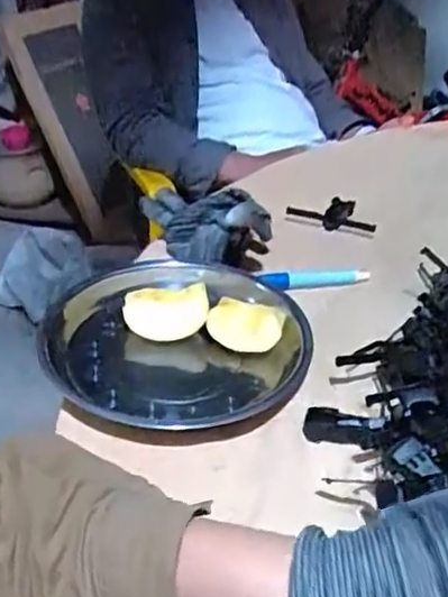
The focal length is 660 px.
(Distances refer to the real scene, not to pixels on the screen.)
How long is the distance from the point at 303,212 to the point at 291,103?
0.812 metres

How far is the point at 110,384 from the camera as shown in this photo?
0.460 metres

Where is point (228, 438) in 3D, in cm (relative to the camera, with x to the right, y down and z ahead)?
(0.3, 9.0, 41.7)

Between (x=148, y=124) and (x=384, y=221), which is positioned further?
(x=148, y=124)

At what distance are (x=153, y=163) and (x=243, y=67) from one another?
261mm

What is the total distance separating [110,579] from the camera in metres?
0.258

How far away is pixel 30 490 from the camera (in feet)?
0.907

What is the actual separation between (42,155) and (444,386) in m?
2.368

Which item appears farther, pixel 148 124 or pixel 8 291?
pixel 8 291

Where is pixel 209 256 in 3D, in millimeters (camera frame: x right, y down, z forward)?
(-14, -33, 575)

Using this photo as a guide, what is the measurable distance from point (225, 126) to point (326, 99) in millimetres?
371

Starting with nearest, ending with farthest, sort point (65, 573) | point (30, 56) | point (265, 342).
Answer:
point (65, 573) < point (265, 342) < point (30, 56)

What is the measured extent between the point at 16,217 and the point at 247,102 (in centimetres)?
142.1

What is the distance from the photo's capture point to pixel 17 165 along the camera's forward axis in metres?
2.519

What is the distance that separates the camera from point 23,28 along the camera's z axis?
2.348m

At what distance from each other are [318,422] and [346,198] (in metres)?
0.327

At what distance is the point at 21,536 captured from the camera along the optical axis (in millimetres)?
275

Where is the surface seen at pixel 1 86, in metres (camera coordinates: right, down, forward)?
(-0.817, -0.753, 2.538)

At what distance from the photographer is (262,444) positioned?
0.415 m

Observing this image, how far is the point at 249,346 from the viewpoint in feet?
1.567

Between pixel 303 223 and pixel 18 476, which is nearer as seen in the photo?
pixel 18 476

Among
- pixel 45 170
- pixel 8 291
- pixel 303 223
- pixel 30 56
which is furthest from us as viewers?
pixel 45 170

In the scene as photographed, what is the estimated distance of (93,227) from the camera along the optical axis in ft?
8.990
